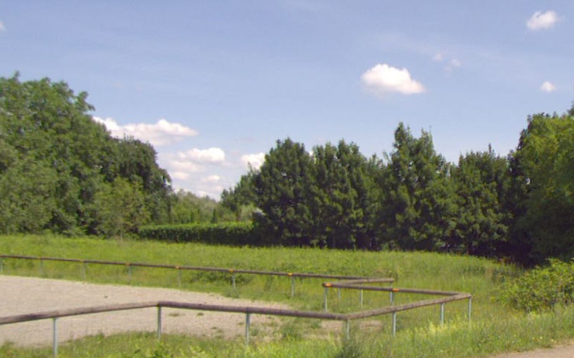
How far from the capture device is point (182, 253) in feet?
138

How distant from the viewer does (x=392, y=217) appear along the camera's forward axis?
5472 centimetres

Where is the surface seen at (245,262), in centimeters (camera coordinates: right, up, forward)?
(-201, -411, 3741)

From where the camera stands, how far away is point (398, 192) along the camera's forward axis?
5398 cm

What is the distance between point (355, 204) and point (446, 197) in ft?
41.8

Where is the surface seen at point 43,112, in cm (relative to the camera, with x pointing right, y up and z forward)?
(-2601, 674, 8417)

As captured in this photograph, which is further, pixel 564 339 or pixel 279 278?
pixel 279 278

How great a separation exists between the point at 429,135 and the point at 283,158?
1871 cm

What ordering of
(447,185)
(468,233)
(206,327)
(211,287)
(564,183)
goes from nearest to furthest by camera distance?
1. (206,327)
2. (564,183)
3. (211,287)
4. (447,185)
5. (468,233)

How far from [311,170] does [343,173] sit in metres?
2.83

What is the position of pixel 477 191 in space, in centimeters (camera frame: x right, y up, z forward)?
(1554, -89, 5822)

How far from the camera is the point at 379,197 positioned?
54.9 m

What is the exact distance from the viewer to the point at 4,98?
279ft

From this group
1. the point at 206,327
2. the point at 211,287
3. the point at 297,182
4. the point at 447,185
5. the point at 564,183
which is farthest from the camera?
the point at 297,182

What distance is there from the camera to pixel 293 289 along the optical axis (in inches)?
1289

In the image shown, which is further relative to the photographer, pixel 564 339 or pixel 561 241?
pixel 561 241

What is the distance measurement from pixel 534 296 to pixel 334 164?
3798 centimetres

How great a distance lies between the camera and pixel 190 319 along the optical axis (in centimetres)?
2071

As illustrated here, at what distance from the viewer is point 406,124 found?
56568mm

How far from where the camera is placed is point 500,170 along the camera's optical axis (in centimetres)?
5872

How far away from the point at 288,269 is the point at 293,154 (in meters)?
36.7

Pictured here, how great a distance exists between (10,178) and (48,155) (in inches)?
310

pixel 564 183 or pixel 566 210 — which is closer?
pixel 564 183
